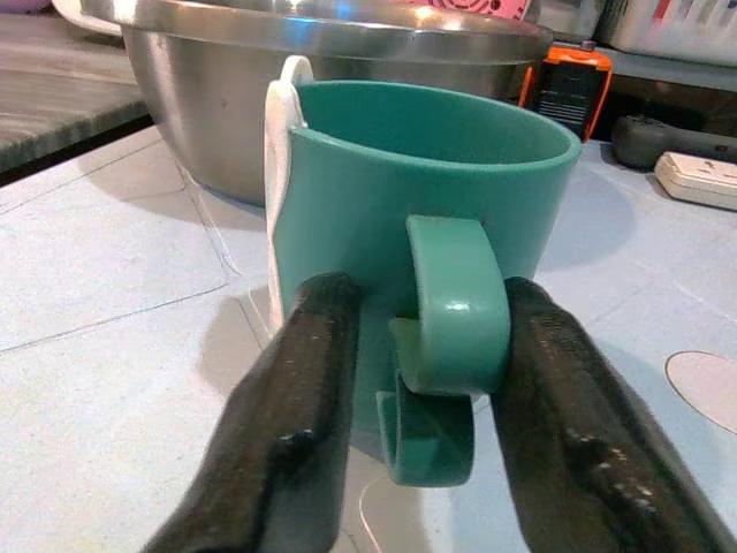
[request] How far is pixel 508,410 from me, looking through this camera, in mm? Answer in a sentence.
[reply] The estimated depth of pixel 508,410 from the camera is 73 millimeters.
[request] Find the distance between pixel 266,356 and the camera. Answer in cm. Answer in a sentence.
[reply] In this image, the depth of pixel 266,356 is roughly 7.0 centimeters.
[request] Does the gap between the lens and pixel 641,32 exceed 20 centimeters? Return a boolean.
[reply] True
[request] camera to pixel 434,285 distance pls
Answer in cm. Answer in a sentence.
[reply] Pixel 434,285 is at a depth of 7.6 centimeters.
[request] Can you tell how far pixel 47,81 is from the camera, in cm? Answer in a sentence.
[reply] Looking through the camera, pixel 47,81 is about 43.8 centimeters away.
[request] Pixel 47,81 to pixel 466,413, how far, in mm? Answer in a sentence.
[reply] Pixel 466,413 lies at a distance from pixel 47,81 of about 518 millimeters.
